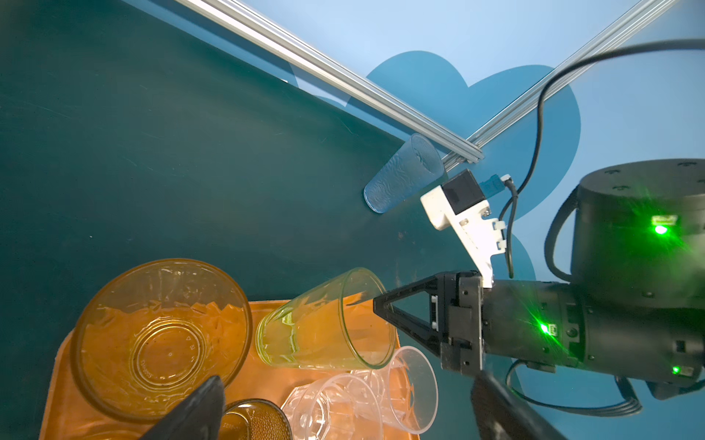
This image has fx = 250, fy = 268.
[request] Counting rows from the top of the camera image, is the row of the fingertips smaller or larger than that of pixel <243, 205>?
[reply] larger
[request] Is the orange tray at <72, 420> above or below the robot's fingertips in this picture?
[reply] below
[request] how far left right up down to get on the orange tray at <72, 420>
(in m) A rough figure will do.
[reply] 0.21m to the left; 0.11m down
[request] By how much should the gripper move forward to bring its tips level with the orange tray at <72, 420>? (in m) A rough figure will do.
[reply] 0.05m
